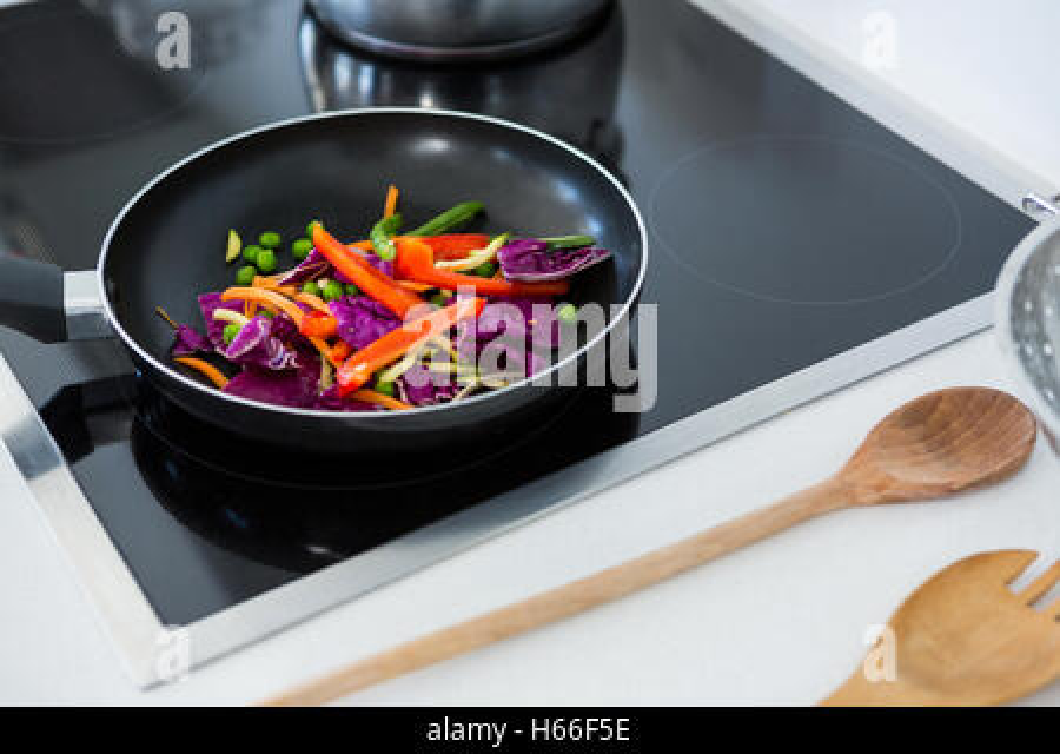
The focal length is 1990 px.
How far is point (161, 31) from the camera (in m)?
0.974
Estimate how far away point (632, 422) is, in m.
0.731
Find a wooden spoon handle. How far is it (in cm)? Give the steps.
Location: (566, 599)
Opposite edges: (265, 703), (844, 491)
Size in the image = sqrt((844 - 265)**2 + (703 - 491)**2) = 617 px
True size ~ 20.4 cm
Distance = focal length * true size / size in the image = 1990 * 20.4 / 617 = 65.8 cm
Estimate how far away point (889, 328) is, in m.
0.771
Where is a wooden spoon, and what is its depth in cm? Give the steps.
Location: (875, 474)
Opposite edges: (274, 700), (1030, 418)
Size in the image = sqrt((1030 - 274)**2 + (700 - 418)**2) = 807 px
True size ~ 28.2 cm
Distance = focal length * true size / size in the image = 1990 * 28.2 / 807 = 69.5 cm
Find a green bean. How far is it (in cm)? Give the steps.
Location: (451, 220)
Opposite edges: (408, 234), (481, 206)
Size in the image = sqrt((481 - 408)**2 + (234 - 206)**2) = 78 px
True size ~ 3.2 cm
Distance = focal length * true size / size in the image = 1990 * 3.2 / 78 = 81.6 cm
